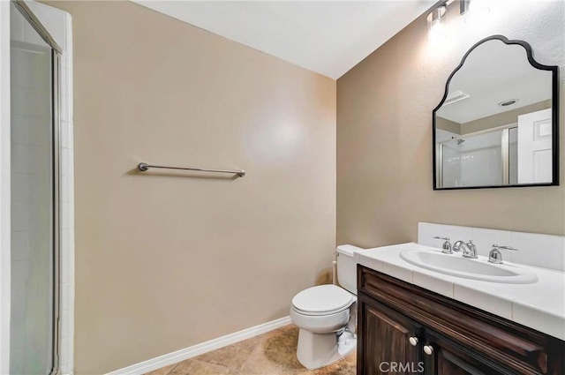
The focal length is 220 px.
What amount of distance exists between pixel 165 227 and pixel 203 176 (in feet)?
1.37

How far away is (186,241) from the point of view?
1528mm

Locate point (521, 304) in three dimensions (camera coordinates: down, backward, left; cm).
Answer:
(33, -63, -67)

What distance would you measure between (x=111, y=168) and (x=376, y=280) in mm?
1601

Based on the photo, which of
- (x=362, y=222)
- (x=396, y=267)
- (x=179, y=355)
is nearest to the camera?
(x=396, y=267)

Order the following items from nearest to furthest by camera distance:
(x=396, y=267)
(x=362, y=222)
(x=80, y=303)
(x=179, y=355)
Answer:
(x=396, y=267)
(x=80, y=303)
(x=179, y=355)
(x=362, y=222)

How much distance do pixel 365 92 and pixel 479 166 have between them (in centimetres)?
104

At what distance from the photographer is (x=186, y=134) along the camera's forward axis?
1.53 metres

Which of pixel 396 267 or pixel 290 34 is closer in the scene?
pixel 396 267

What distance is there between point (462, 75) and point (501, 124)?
36 cm

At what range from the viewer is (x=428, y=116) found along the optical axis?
1.40 m

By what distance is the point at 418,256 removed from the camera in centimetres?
119

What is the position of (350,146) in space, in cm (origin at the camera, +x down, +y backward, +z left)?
(-37, -201, -62)

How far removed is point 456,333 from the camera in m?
0.78

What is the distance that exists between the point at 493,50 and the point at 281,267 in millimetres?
1905

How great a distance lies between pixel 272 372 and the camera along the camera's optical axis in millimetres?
1402

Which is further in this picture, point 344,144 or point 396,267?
point 344,144

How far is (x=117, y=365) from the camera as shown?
4.37 ft

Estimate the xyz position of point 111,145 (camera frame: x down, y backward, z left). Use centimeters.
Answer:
(-25, -132, 101)

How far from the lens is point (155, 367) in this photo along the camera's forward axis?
1426mm

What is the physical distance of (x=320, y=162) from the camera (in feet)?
6.93

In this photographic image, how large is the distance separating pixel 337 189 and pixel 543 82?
142 centimetres

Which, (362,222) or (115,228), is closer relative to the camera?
(115,228)
